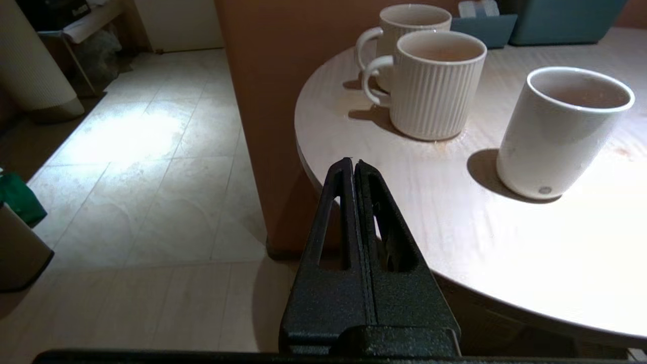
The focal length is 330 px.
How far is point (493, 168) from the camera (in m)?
0.350
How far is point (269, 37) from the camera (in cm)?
66.1
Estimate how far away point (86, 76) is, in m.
1.881
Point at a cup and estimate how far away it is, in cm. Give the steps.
Pixel: (561, 132)
Opposite edges: (517, 100), (595, 157)
Size in the image = √((595 - 517)² + (157 - 100)²) = 97 px
Real size ≈ 7.9 cm
Distance from the camera = focal length × real size / size in the image = 330 × 7.9 / 97 = 26.9 cm
